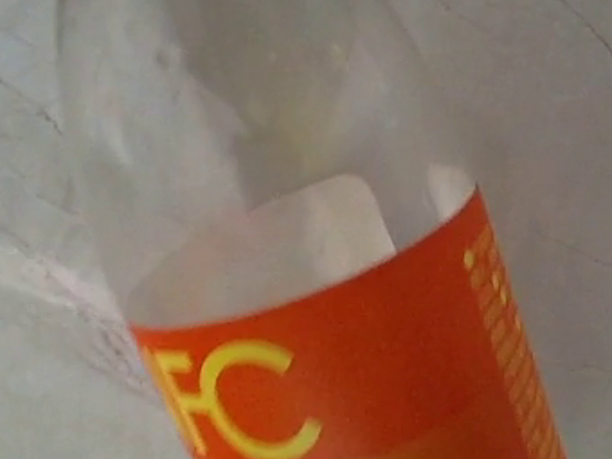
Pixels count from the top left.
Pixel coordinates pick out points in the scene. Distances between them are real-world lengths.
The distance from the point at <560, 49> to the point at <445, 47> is twenty-two millimetres.
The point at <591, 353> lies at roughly one hundred fifty-four millimetres from the camera.
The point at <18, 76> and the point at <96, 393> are sixty-seven millimetres apart.
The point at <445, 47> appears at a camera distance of one hundred thirty-two millimetres.
